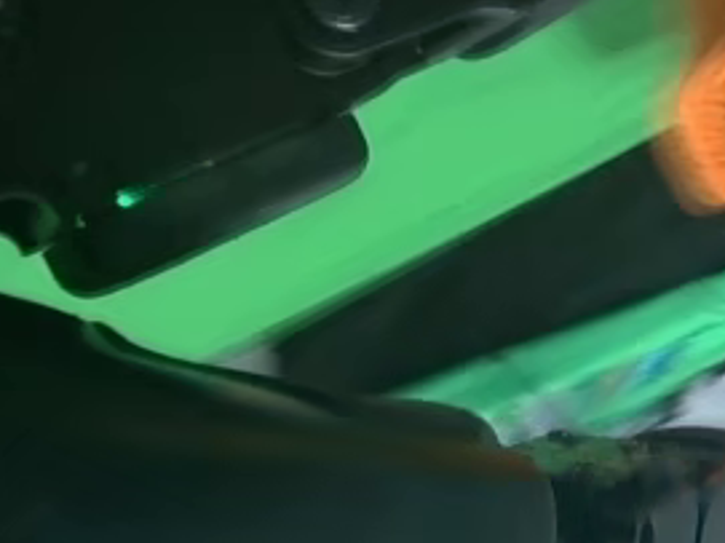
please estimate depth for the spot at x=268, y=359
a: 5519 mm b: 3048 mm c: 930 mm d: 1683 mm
c: 930 mm
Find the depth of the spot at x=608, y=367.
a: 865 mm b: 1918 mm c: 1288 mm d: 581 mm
a: 865 mm
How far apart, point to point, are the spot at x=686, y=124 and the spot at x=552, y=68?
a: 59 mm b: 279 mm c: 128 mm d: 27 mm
c: 128 mm
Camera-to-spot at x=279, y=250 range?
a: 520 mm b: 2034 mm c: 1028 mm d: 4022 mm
a: 520 mm
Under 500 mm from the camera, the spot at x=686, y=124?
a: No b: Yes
b: Yes
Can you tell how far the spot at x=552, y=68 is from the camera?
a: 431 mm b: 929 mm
a: 431 mm
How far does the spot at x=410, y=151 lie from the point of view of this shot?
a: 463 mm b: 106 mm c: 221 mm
a: 463 mm
